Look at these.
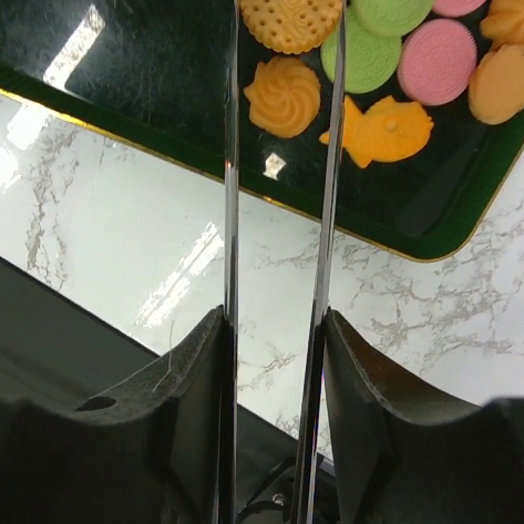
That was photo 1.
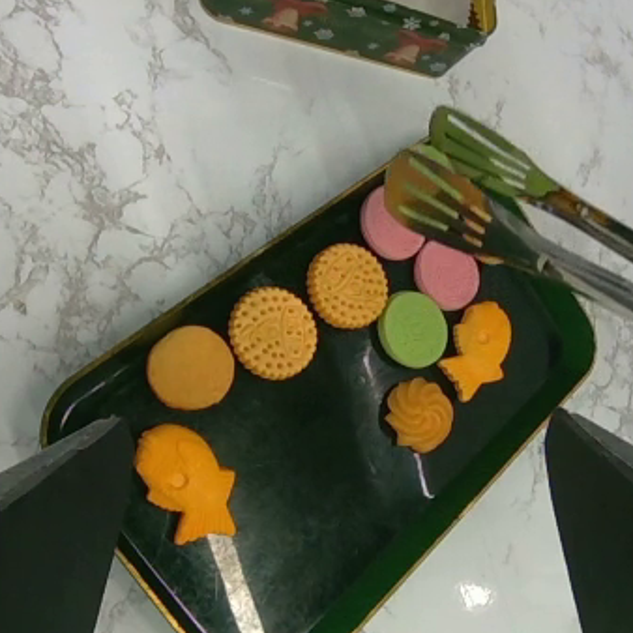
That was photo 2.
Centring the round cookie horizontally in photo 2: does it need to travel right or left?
right
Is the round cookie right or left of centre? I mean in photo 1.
right
